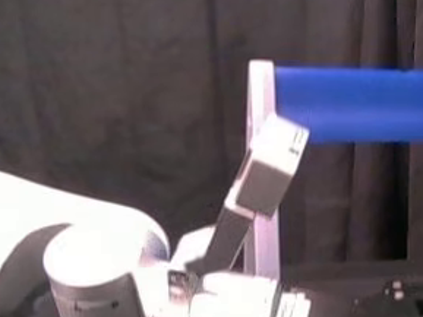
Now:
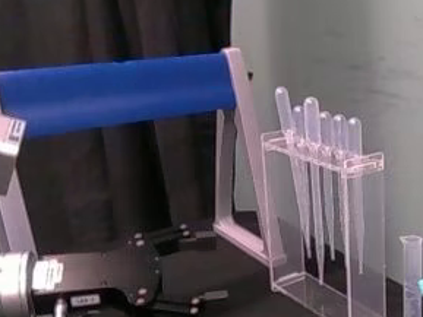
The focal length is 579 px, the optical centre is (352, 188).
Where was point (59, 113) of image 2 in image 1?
[331, 120]
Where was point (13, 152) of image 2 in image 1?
[291, 170]
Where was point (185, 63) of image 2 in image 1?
out of view
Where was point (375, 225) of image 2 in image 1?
out of view
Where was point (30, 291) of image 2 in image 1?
out of view
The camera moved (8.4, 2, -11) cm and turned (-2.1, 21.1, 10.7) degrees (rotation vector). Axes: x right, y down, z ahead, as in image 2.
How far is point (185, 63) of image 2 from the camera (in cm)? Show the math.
Match in image 1: out of view, so can't triangulate
Estimated depth ≈ 70.6 cm
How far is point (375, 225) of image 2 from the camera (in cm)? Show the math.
Match in image 1: out of view, so can't triangulate
Estimated depth ≈ 58.1 cm
